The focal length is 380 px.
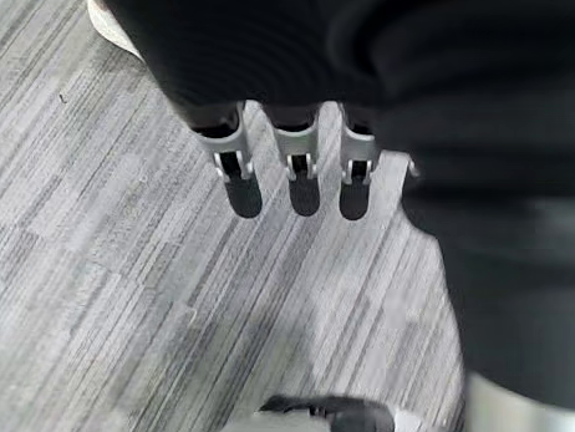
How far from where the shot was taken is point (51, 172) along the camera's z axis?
59.9 cm

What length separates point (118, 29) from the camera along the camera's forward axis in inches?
23.83

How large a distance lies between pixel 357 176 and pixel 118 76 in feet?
1.940

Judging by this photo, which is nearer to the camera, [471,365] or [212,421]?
[471,365]

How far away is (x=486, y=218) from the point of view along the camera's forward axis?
6.2 centimetres

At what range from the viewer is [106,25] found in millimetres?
613

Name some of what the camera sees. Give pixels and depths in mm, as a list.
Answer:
- floor (34, 243): 573 mm

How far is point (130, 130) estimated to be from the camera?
0.614 meters

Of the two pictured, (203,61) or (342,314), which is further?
(342,314)

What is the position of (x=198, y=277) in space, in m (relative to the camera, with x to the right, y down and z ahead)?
(-0.129, 0.090, 0.555)

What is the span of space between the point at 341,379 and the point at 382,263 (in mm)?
177

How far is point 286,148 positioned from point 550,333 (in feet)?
0.396

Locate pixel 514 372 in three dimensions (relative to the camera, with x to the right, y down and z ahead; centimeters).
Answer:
(4.5, 3.1, 7.0)

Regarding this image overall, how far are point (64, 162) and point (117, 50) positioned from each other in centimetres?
20.1

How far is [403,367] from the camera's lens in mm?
513

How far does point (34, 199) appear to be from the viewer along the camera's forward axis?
58.9 centimetres

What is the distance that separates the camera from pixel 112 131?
0.614 meters
